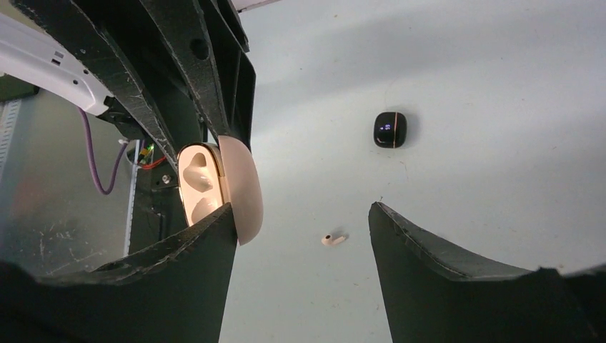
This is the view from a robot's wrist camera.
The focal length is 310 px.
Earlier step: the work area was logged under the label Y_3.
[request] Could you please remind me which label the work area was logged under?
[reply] Y_3
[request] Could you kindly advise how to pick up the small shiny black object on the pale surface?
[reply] Grasp it gently by its sides so that it doesn't slip or get scratched.
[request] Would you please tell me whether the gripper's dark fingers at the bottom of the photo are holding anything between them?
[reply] No, there is nothing held between the two dark fingers.
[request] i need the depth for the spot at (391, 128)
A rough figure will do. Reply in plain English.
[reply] From where the picture was taken, the spot at (391, 128) is about 42 centimeters away.
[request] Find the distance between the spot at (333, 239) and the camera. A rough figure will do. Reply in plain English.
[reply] In this image, the depth of the spot at (333, 239) is roughly 42 centimeters.
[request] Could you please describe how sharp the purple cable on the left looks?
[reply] Slightly soft, but clearly visible
